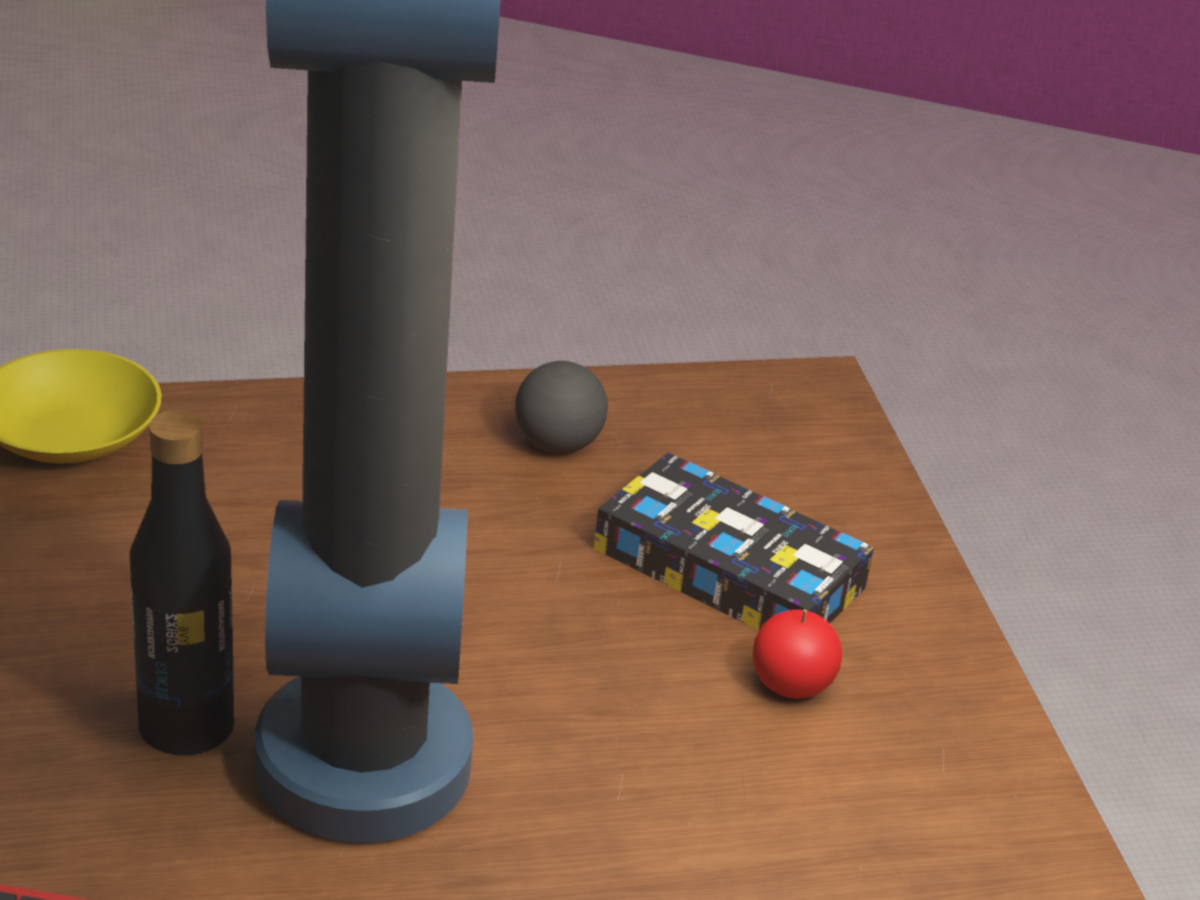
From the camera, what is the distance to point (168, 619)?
1.268 meters

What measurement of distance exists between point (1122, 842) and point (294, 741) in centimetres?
132.1

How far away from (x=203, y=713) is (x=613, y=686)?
0.899ft

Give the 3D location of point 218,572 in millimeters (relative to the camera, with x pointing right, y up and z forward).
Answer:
(-226, -73, 1265)

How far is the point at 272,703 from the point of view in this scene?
1327 mm

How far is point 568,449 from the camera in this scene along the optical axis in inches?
63.29

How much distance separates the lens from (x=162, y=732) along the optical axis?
4.340 feet

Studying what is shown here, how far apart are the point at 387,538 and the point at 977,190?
8.410 ft

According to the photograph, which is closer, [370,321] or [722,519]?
[370,321]

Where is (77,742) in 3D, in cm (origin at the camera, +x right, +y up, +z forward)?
(-32.7, -18.3, 133.4)

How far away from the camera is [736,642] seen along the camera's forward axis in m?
1.467

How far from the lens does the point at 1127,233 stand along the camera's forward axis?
351.0cm

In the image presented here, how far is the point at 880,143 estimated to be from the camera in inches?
145.80

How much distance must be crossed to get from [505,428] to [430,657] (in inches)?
18.01

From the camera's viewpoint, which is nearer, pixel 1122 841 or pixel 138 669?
pixel 138 669

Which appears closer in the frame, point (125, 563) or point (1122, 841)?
point (125, 563)

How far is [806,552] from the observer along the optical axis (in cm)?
149.4
